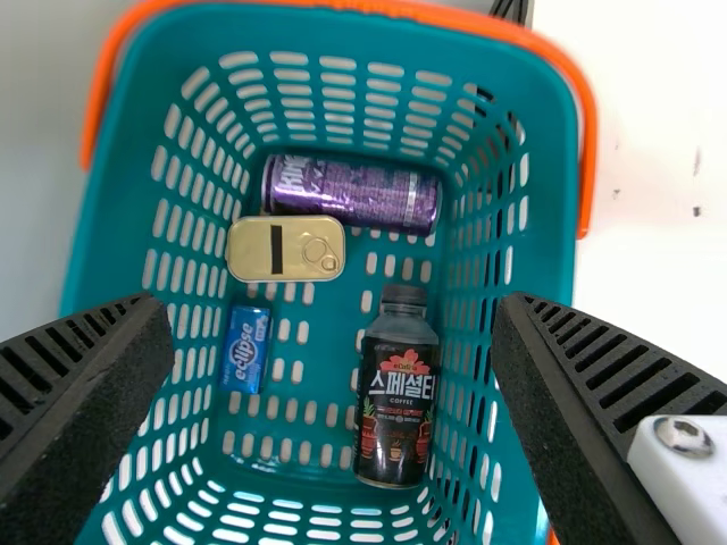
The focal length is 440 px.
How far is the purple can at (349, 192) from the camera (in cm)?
37.5
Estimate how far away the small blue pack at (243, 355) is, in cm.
38.8
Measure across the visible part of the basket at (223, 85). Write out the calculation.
Physical span ~ 25.6 cm
Opposite edges: (70, 270), (572, 276)
Span in pixels = sqrt((572 - 70)**2 + (276 - 270)**2) = 502 px
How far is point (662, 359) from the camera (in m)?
0.081
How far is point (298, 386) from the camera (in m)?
0.417
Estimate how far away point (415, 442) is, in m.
0.351
